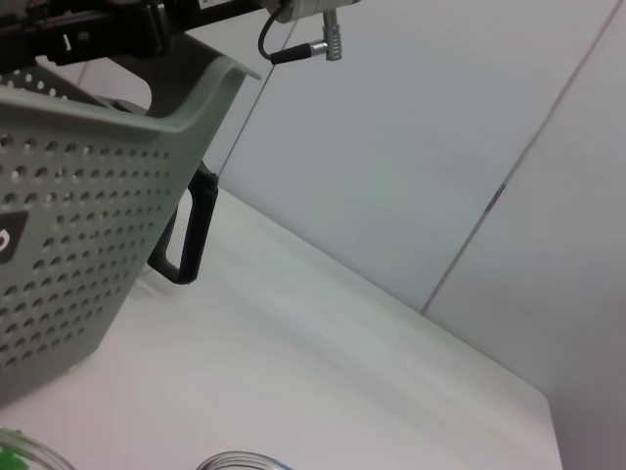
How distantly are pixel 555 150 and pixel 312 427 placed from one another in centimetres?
55.8

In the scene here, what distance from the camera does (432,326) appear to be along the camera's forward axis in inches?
32.94

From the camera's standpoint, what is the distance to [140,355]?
388 millimetres

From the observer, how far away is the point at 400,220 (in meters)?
0.87

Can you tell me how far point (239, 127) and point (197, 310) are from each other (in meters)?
0.51

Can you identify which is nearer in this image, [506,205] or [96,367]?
[96,367]

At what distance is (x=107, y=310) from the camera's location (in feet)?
1.06

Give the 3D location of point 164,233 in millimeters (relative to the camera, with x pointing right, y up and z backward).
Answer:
(-114, 4, -482)

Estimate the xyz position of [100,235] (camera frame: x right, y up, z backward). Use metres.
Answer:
(-0.092, 0.002, -0.267)

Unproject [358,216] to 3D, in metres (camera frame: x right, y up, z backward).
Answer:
(0.078, 0.033, -0.892)

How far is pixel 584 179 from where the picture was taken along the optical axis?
0.79 meters

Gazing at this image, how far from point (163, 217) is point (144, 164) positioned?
0.06 metres

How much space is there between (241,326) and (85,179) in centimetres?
29.5

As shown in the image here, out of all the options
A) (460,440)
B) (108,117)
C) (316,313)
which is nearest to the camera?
(108,117)

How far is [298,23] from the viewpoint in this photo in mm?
894

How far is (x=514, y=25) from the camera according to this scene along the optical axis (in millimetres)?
799

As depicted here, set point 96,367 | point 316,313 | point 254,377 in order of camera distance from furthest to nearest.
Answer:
point 316,313
point 254,377
point 96,367

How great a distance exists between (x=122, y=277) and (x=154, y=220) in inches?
1.41

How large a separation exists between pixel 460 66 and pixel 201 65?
0.56 m

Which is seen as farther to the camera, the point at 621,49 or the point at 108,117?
the point at 621,49

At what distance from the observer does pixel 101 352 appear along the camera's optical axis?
1.214 feet

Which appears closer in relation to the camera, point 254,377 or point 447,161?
point 254,377

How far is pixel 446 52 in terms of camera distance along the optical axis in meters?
0.83
